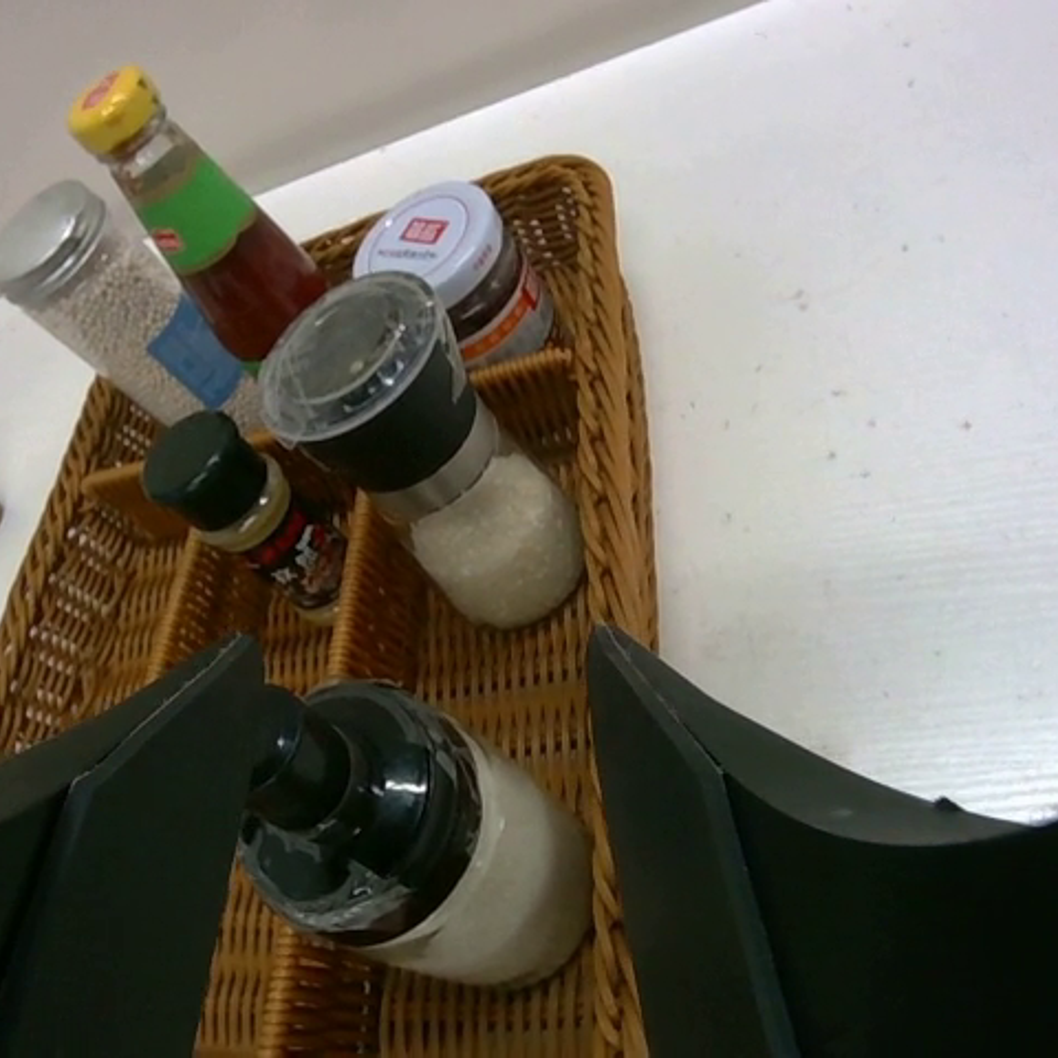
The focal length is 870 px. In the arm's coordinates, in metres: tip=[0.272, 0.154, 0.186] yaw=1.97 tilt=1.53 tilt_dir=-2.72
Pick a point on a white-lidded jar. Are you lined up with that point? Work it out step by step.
White-lidded jar: at (444, 236)
Going straight down, the gripper lands at: (682, 889)
Offset right in the picture ≈ -0.023 m
Offset up in the picture ≈ 0.210 m
Picture right, in the arm's axes = (cos(yaw), sin(yaw)) = (cos(1.97), sin(1.97)) = (-0.389, 0.921)
Picture up, in the arm's axes = (-sin(yaw), cos(yaw)) = (-0.921, -0.389)
Move = offset right × picture right + offset up × picture up = -0.023 × (-0.389, 0.921) + 0.210 × (-0.921, -0.389) = (-0.184, -0.103) m
Target = tip + move = (0.272, 0.154) + (-0.184, -0.103) = (0.088, 0.051) m
Distance to move = √((-0.184)² + (-0.103)²) = 0.211 m
Lined up (within 0.02 m)? 0.211 ≥ 0.02, so no
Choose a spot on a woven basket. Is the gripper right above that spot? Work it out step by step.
Woven basket: at (117, 596)
Going straight down, the gripper lands at: (682, 889)
Offset right in the picture ≈ -0.254 m
Offset up in the picture ≈ 0.170 m
Picture right, in the arm's axes = (cos(yaw), sin(yaw)) = (cos(1.97), sin(1.97)) = (-0.389, 0.921)
Picture up, in the arm's axes = (-sin(yaw), cos(yaw)) = (-0.921, -0.389)
Move = offset right × picture right + offset up × picture up = -0.254 × (-0.389, 0.921) + 0.170 × (-0.921, -0.389) = (-0.058, -0.300) m
Target = tip + move = (0.272, 0.154) + (-0.058, -0.300) = (0.214, -0.146) m
Distance to move = √((-0.058)² + (-0.300)²) = 0.306 m
Lined up (within 0.02 m)? 0.306 ≥ 0.02, so no
